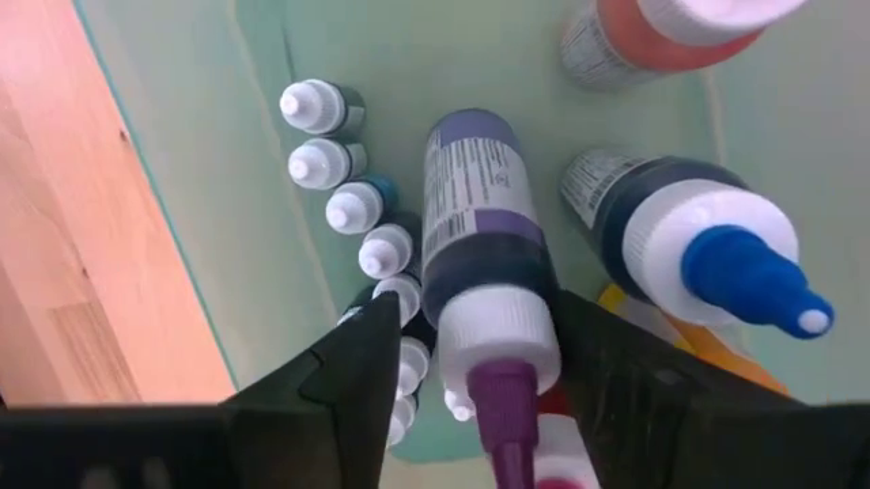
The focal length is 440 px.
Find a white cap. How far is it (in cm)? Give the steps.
Pixel: (496, 321)
Edge pixels: (437, 341), (554, 337)
Span in the image = √((554 − 437)² + (341 − 337)²) = 117 px
Real span ≈ 2.4 cm
Depth = focal length × real span / span in the image = 440 × 2.4 / 117 = 9.0 cm
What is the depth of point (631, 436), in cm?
7.0
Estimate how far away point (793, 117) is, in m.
0.15
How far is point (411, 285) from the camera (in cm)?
16.1
